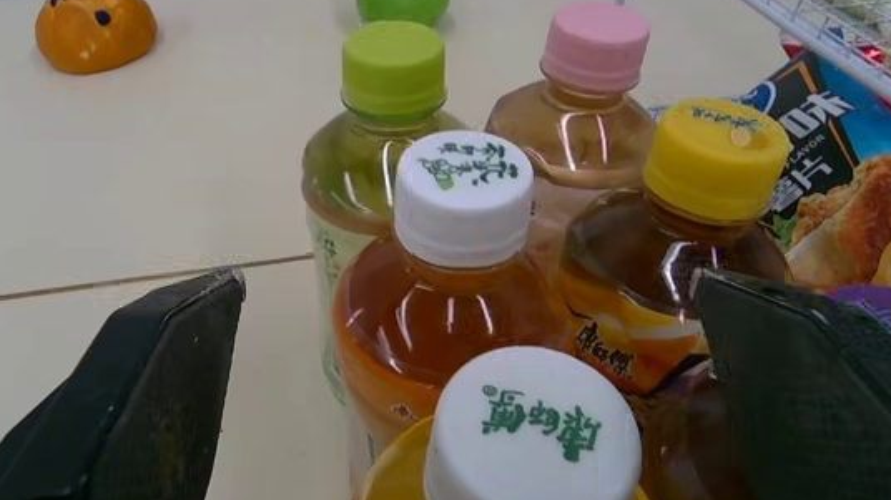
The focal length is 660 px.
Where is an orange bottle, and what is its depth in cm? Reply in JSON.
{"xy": [443, 293], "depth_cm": 14.5}
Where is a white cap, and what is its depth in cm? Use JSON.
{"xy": [532, 469], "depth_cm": 8.2}
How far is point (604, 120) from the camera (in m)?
0.202
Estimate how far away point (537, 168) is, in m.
0.205
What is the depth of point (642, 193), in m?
0.173
